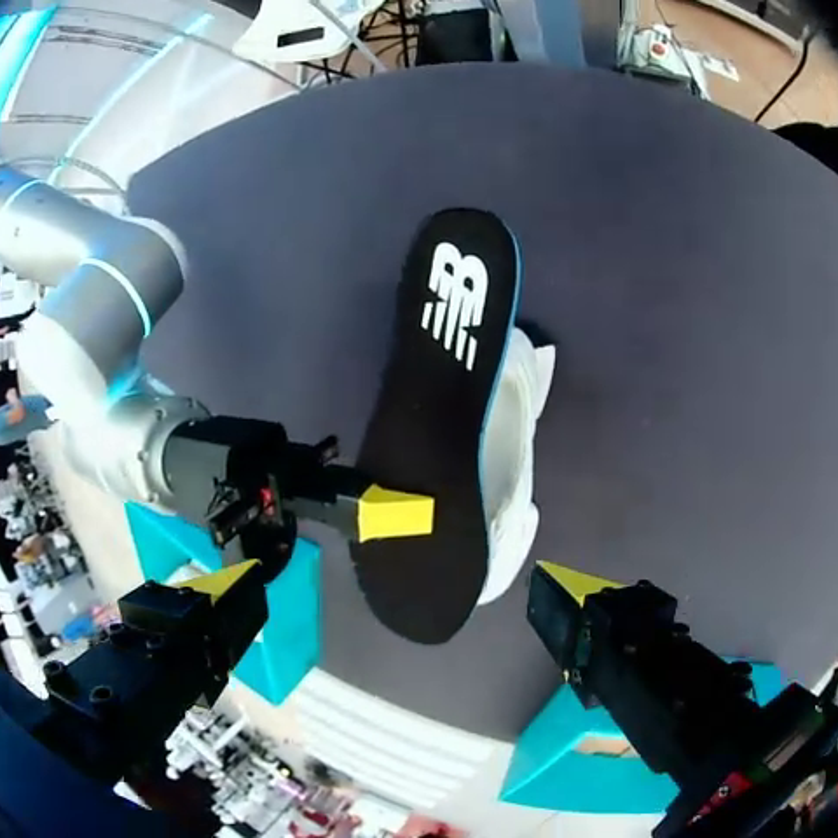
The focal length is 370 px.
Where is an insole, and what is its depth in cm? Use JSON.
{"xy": [460, 287], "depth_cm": 16.8}
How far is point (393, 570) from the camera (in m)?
0.216
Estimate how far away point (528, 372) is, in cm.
26.4
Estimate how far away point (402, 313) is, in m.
0.179
